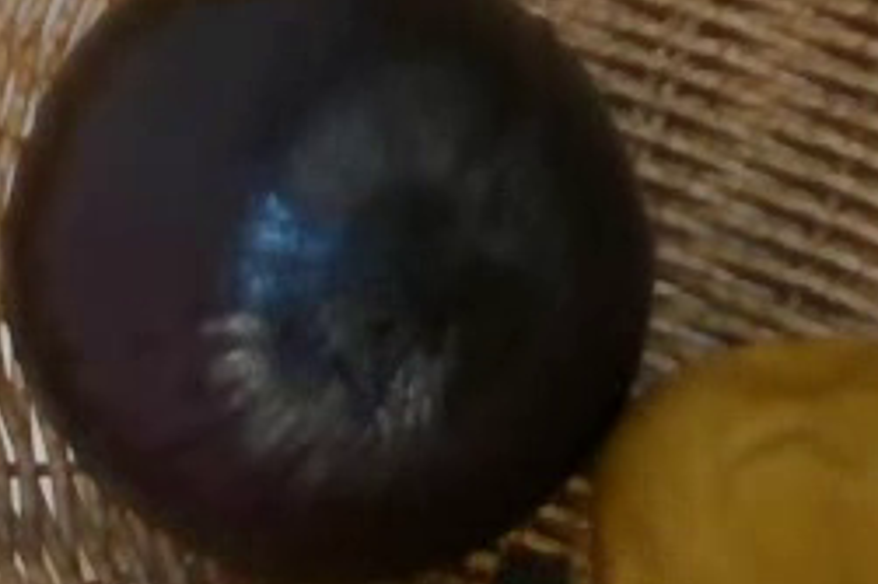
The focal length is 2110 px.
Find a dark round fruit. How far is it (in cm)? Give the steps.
Pixel: (330, 239)
Endpoints: (8, 260), (648, 260)
Span in the image = 648 − 8 = 640 px
True span ≈ 7.6 cm
Distance = focal length × true span ÷ span in the image = 2110 × 7.6 ÷ 640 = 25.1 cm
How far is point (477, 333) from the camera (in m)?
0.244
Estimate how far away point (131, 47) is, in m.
0.250
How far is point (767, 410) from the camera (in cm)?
24.6
